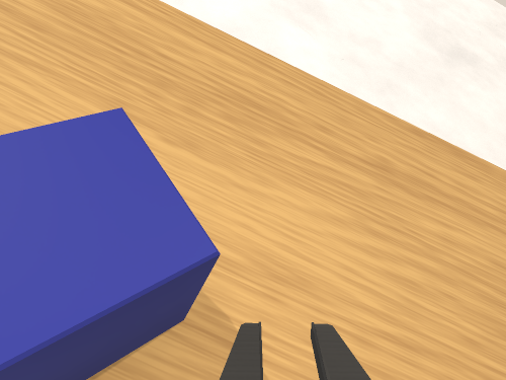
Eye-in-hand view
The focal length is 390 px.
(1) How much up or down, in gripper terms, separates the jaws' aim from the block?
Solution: 27 mm up
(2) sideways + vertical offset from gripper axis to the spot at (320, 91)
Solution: 36 mm right / 46 mm up
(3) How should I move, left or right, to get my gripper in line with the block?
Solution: left
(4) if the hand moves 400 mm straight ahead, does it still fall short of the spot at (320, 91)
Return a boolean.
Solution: false
